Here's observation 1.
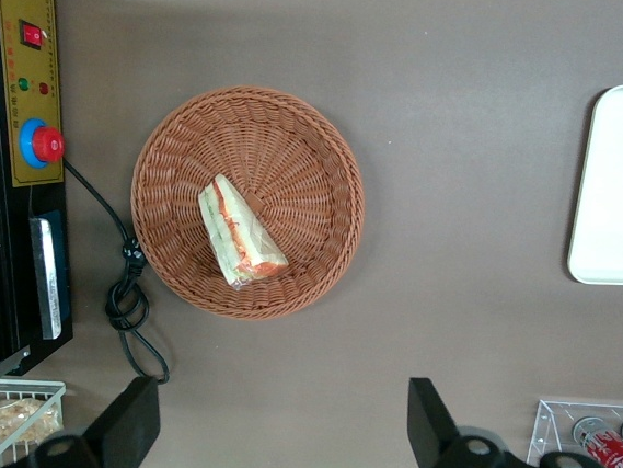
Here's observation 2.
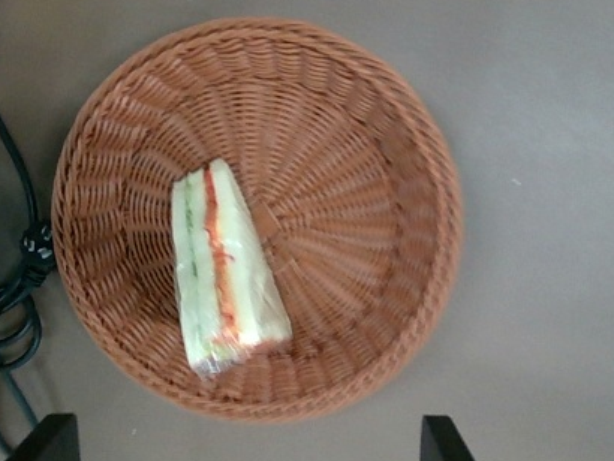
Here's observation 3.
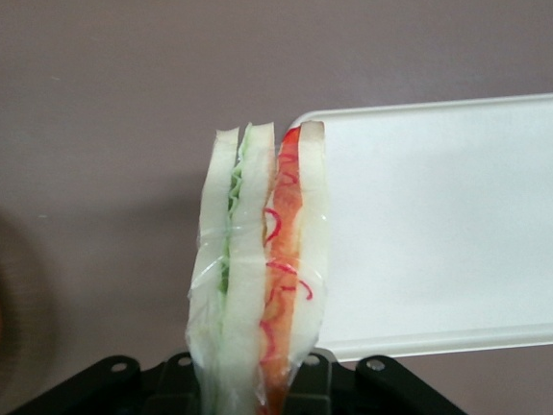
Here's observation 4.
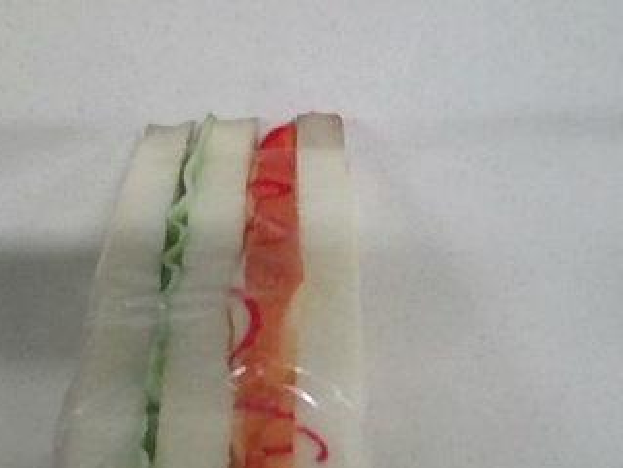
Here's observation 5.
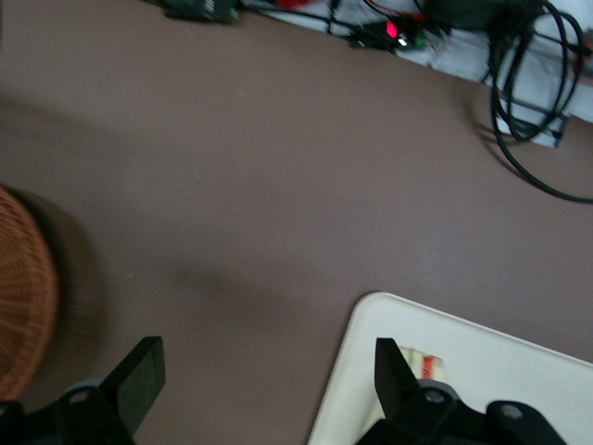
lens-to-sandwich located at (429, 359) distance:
40.0 centimeters.
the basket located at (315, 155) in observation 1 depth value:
55.7 centimeters.
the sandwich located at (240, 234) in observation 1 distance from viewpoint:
49.6 centimeters.
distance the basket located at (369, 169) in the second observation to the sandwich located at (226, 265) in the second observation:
13.5 centimeters.
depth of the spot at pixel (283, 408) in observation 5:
40.7 centimeters.
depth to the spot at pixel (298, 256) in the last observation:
41.9 centimeters.
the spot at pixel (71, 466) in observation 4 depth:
11.9 centimeters.
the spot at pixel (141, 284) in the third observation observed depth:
40.5 centimeters.
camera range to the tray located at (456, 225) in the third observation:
38.9 centimeters.
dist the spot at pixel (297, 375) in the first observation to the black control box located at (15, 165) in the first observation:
45.1 centimeters.
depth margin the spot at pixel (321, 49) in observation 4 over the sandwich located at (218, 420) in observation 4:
6.2 centimeters.
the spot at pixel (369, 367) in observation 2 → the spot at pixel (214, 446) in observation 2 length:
17.3 centimeters.
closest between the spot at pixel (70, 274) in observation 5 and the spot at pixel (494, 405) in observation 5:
The spot at pixel (494, 405) in observation 5.
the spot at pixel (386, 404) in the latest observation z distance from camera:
12.7 centimeters.
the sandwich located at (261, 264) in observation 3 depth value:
12.7 centimeters.
